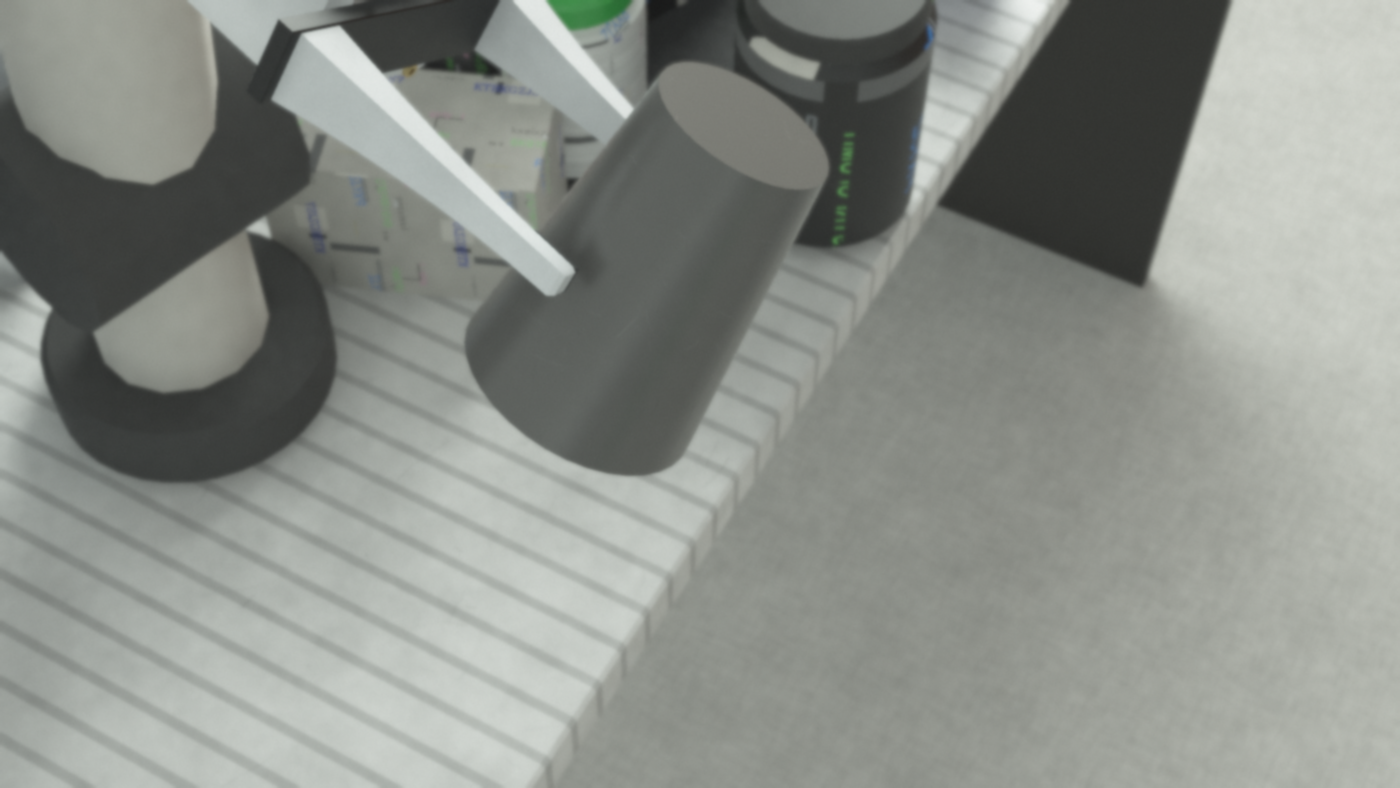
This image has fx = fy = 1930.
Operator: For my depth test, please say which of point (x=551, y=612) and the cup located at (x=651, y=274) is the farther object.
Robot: Point (x=551, y=612)
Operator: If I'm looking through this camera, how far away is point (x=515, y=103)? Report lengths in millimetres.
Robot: ~870 mm
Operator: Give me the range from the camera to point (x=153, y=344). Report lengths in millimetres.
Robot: ~799 mm
